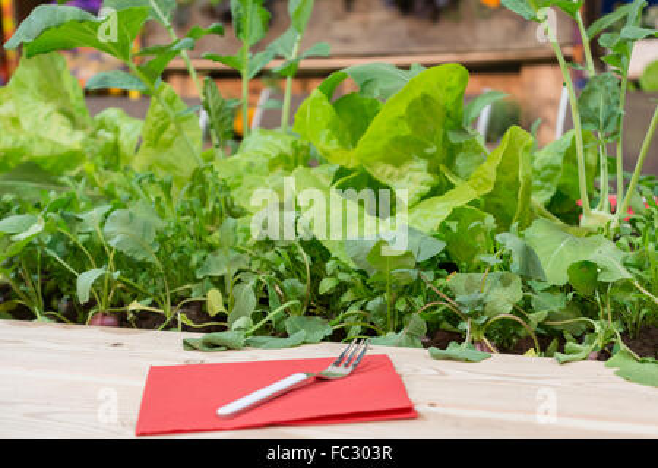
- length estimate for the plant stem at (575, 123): 6.9 in
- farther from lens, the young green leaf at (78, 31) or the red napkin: The young green leaf
